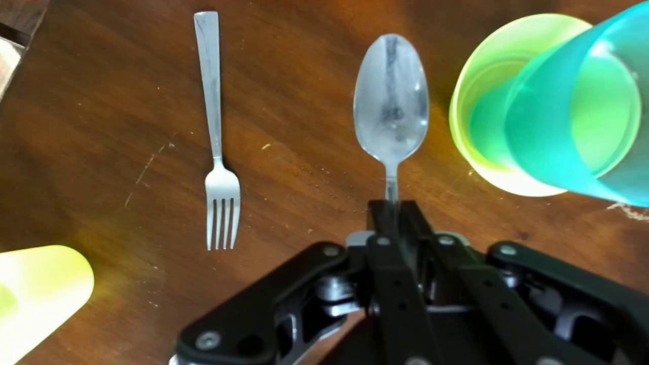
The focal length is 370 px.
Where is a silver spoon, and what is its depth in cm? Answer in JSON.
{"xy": [391, 101], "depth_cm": 16.7}
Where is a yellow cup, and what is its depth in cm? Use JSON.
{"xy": [45, 289], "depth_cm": 25.5}
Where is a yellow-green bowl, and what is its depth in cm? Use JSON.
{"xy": [523, 185], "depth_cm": 25.0}
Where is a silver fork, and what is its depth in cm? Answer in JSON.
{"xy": [215, 126], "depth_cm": 29.5}
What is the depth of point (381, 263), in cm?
10.9
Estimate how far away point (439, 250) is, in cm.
12.3
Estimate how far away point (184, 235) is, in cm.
30.6
